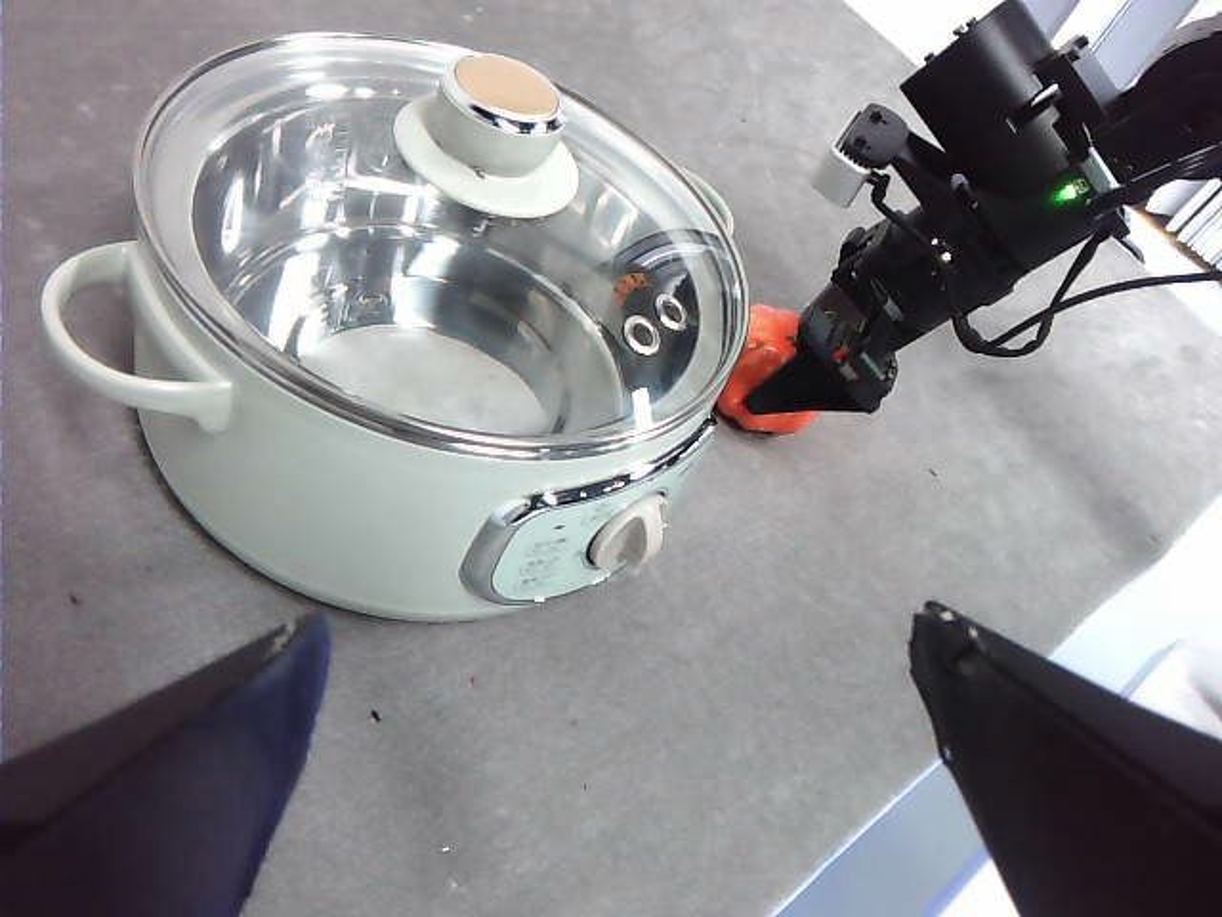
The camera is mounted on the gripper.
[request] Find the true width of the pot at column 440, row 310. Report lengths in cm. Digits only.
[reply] 23.2
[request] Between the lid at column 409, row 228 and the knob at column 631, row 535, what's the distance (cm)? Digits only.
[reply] 20.5
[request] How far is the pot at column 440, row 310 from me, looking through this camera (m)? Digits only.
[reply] 0.477
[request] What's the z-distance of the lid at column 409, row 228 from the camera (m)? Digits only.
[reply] 0.437
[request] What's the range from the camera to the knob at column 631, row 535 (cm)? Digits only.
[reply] 34.5
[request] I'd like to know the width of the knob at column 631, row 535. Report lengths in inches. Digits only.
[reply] 1.3
